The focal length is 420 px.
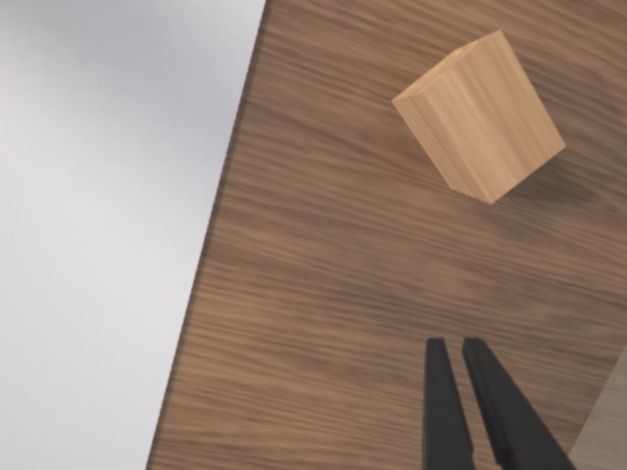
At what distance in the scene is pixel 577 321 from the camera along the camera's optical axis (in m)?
0.26

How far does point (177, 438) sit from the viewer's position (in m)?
0.26

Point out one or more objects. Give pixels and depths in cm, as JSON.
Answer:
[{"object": "block", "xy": [480, 119], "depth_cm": 17.3}]

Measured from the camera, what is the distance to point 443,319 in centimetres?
25.0

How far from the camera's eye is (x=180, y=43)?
0.20m

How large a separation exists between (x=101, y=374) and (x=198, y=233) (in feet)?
0.32

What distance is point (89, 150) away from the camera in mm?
212

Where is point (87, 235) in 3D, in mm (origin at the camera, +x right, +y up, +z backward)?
(-113, 0, -223)

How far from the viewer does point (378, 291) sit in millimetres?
242

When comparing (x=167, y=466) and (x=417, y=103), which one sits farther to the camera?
(x=167, y=466)

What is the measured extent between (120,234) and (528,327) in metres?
0.24

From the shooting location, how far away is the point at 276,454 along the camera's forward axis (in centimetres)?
26.6

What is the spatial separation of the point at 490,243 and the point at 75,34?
0.774ft

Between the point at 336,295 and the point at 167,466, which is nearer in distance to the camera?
the point at 336,295

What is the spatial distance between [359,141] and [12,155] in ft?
0.55

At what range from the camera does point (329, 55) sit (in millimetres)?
209

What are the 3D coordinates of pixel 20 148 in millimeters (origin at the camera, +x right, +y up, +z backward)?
(-137, 41, -211)
